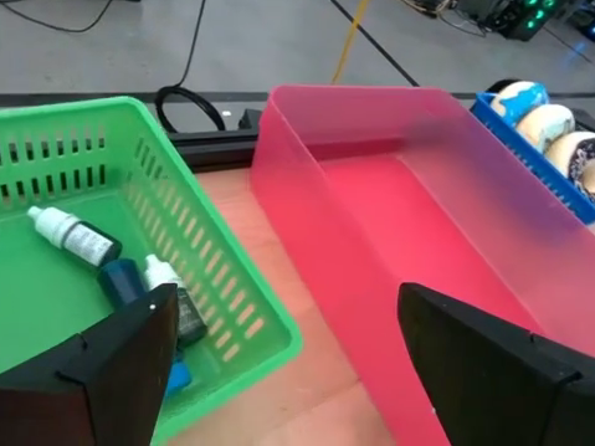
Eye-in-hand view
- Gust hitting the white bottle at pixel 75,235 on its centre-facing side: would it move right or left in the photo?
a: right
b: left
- b
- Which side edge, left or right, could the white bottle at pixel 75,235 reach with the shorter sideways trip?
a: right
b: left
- b
